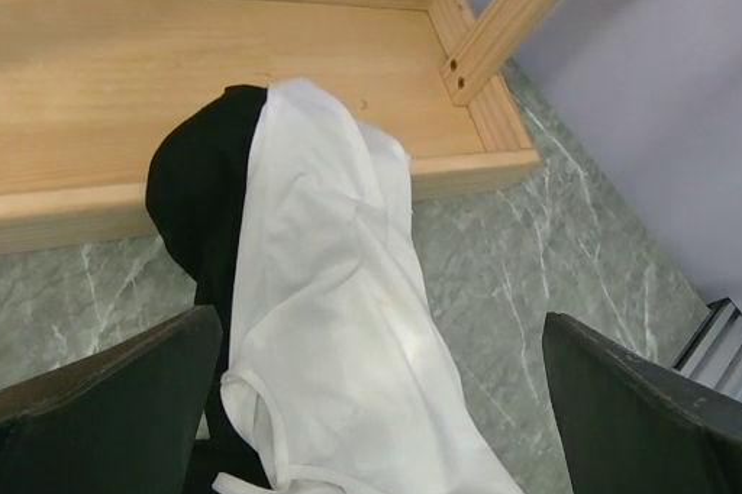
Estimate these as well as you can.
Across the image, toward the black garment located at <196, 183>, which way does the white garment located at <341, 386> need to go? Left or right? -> left
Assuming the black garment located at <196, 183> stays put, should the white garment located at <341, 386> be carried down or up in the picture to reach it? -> up
